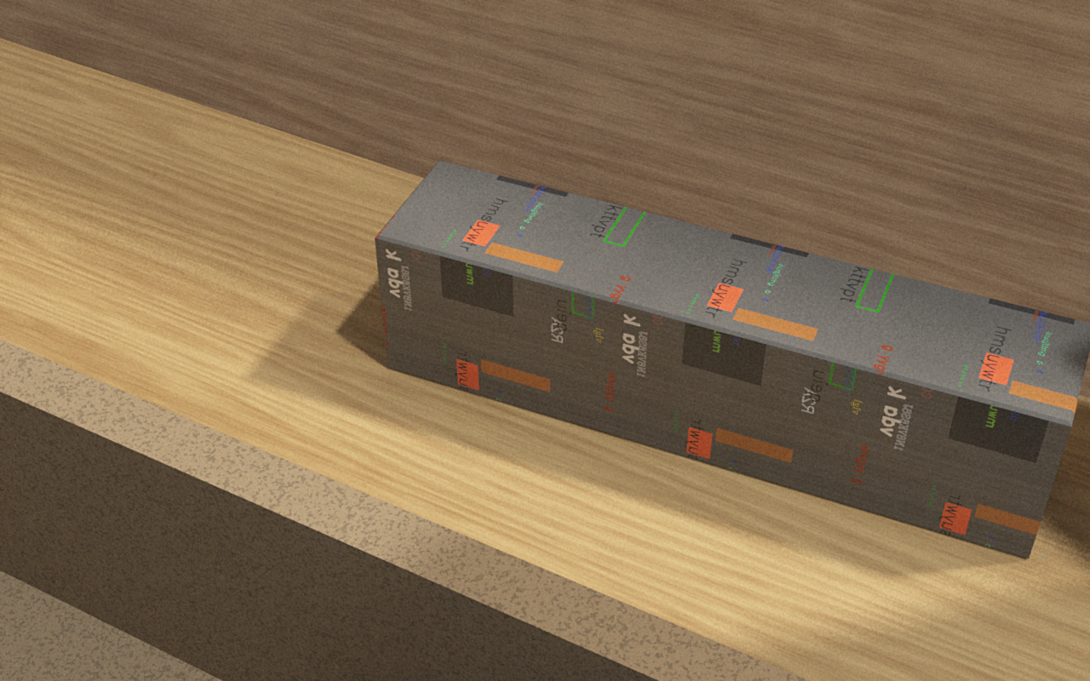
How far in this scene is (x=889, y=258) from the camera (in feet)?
1.82

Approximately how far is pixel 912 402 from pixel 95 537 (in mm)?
192

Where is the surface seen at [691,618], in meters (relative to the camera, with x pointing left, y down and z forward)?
(-0.036, 0.067, 0.366)

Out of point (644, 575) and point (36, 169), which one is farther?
point (36, 169)

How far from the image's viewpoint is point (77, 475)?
32.3 cm

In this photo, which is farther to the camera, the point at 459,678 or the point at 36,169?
the point at 36,169

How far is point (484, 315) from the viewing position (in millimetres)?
402

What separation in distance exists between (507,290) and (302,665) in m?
0.12

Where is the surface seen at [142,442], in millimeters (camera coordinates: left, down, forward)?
(81, 21, 306)

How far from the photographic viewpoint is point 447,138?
0.63 meters

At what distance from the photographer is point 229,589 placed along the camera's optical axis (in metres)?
0.32

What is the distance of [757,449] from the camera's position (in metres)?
0.39

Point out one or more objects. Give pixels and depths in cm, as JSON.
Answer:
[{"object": "box", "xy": [736, 351], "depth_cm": 37.4}]

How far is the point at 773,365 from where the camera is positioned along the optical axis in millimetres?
372

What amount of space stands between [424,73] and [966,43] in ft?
0.73

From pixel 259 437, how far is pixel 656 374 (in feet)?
0.36

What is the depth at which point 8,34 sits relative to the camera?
0.73 metres

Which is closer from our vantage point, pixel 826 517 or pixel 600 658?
pixel 600 658
